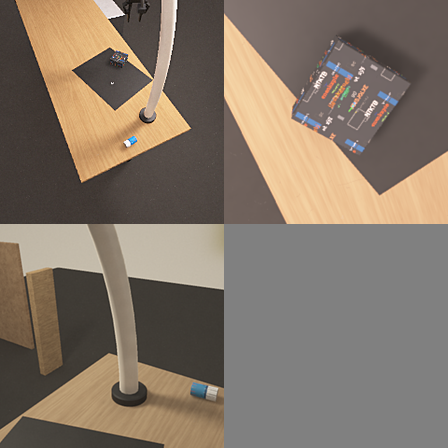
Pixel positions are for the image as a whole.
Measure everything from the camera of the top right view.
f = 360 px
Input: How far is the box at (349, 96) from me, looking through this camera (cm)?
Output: 37.1 centimetres.
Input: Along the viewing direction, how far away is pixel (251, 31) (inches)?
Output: 14.9 inches.
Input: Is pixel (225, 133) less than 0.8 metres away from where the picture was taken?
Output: No.
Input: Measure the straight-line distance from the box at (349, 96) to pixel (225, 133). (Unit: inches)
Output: 42.7 inches.
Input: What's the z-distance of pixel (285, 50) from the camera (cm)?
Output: 38.9 centimetres.
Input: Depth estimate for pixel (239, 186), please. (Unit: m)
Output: 1.440 metres.
